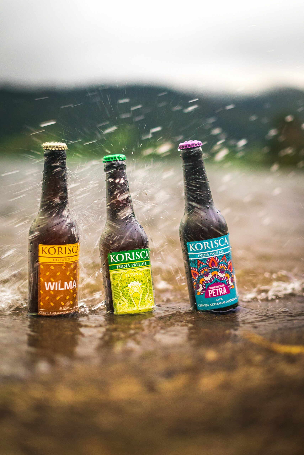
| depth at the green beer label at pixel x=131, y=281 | 755 mm |
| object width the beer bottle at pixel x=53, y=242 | 62 mm |
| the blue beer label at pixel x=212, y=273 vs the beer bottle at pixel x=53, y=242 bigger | the beer bottle |
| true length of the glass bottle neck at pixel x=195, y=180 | 79 mm |
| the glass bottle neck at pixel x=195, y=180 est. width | 31 mm |
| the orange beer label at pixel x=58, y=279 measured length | 85 mm |
